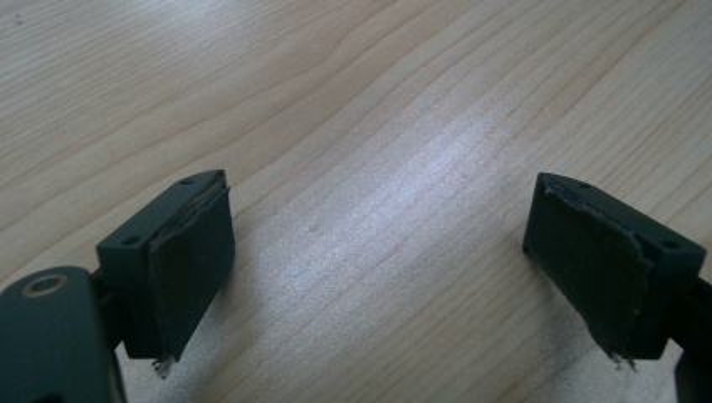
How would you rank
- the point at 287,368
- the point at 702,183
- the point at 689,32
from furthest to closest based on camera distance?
the point at 689,32 → the point at 702,183 → the point at 287,368

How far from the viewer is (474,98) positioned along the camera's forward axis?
12.8cm

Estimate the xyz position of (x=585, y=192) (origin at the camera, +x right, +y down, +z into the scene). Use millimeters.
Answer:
(52, -2, 81)

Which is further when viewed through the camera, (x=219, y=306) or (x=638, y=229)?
(x=219, y=306)

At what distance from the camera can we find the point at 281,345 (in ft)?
0.31

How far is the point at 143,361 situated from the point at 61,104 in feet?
0.30

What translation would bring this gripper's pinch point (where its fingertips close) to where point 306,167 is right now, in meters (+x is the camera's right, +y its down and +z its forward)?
(-0.026, -0.017, 0.002)

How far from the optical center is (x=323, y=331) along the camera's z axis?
96 mm

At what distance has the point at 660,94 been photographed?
13.1 cm

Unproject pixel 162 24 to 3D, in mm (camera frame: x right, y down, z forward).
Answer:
(-73, -67, 137)

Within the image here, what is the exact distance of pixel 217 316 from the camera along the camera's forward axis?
0.10 metres

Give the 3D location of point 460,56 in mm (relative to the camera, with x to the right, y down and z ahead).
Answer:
(40, -54, 135)

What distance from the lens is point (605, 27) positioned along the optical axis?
5.63 inches

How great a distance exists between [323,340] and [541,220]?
6.3cm

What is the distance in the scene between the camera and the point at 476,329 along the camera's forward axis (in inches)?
3.81

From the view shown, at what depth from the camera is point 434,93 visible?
0.13 m

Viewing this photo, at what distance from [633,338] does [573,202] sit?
0.03 meters

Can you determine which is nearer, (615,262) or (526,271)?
(615,262)

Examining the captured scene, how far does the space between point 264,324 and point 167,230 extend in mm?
41

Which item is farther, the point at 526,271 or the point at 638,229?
the point at 526,271

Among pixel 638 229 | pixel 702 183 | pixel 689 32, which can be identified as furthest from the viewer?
pixel 689 32

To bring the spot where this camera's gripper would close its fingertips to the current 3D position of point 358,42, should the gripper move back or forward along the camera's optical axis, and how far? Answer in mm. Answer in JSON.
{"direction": "forward", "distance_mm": 24}

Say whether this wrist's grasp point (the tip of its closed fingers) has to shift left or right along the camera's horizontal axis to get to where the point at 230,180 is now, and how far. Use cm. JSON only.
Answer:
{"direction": "left", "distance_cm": 4.9}

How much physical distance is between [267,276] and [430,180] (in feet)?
0.19

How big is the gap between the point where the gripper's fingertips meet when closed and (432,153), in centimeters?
2.7

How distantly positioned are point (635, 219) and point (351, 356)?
0.07 m

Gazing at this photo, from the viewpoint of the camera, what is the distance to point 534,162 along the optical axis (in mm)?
118
